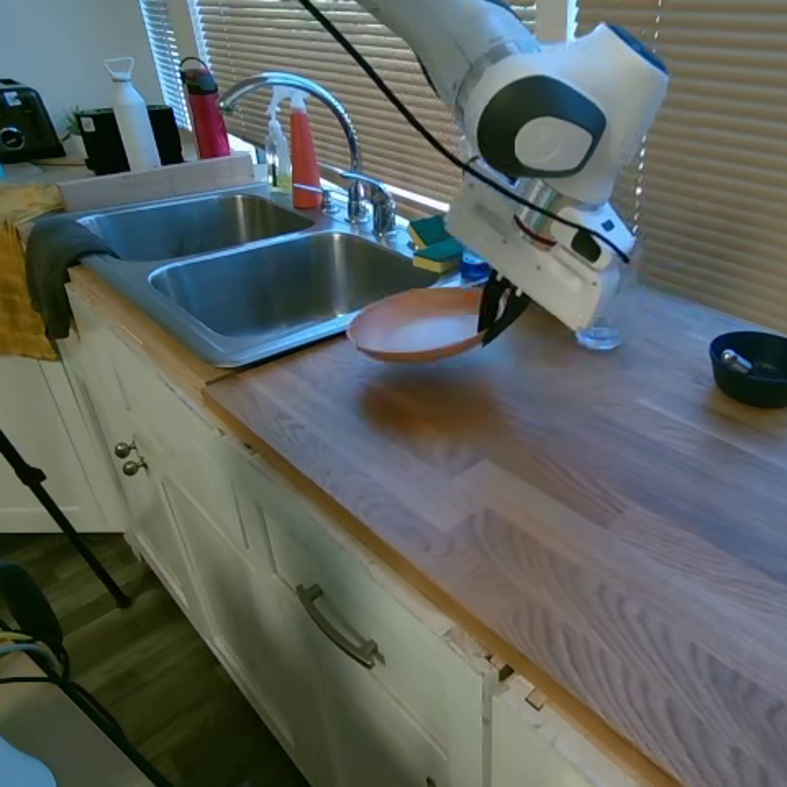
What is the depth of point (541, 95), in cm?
47.9
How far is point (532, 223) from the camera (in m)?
0.607
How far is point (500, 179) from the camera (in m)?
0.651
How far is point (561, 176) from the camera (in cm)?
53.8
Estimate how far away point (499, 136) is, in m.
0.495
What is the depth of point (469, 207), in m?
0.668
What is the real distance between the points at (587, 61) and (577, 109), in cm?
4.0
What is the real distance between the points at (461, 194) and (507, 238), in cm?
6.8
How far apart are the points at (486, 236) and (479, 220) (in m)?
0.018
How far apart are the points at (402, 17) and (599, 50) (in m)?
0.158
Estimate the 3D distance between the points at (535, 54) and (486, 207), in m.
0.188
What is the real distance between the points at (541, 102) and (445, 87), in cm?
10.5
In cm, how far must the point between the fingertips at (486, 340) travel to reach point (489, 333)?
2.2
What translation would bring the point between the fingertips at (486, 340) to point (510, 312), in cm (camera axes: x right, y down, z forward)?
2.7, -2.6, -5.0
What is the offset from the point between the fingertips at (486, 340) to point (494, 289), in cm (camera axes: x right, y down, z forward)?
0.9, -5.1, -5.0
